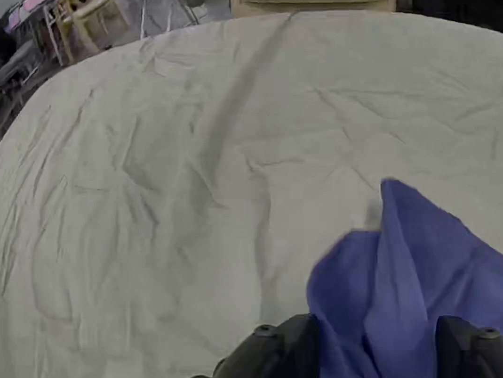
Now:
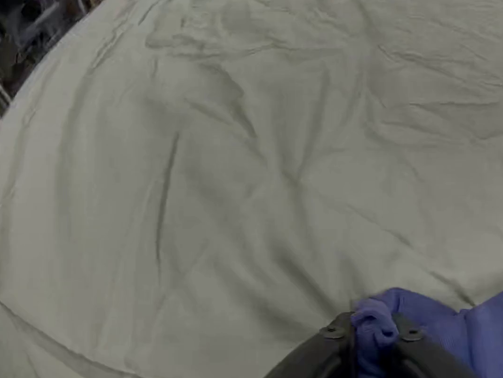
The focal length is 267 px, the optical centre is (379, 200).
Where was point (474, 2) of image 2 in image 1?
[455, 113]
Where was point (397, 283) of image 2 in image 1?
out of view
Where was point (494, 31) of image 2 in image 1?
[485, 204]
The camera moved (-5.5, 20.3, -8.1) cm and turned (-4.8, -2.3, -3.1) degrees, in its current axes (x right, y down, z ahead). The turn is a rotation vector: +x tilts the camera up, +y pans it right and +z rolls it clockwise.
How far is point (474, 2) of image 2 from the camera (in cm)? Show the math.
Match in image 1: (455, 113)
Lens distortion: too large to triangulate
Estimated depth ~ 32.4 cm
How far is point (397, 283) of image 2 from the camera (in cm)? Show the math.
Match in image 1: out of view, so can't triangulate
Estimated depth ~ 12.0 cm
